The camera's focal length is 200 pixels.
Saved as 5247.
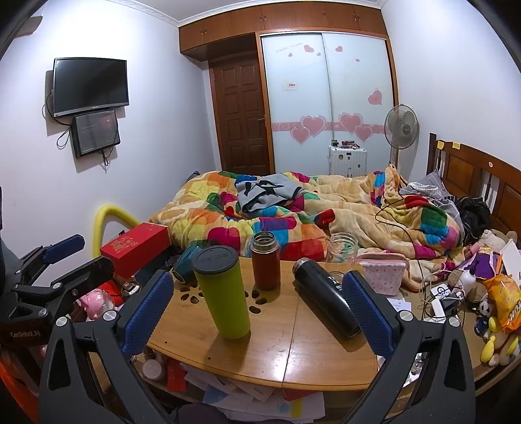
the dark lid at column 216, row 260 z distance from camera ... 26.3cm.
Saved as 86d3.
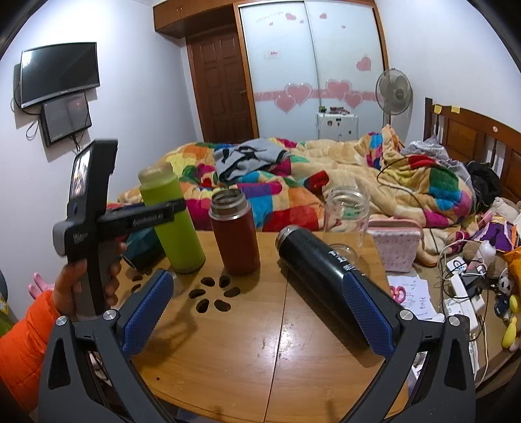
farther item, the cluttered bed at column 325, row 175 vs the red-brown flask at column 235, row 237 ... The cluttered bed.
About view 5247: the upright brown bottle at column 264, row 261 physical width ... 5.8cm.
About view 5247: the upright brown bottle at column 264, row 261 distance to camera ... 40.2cm.
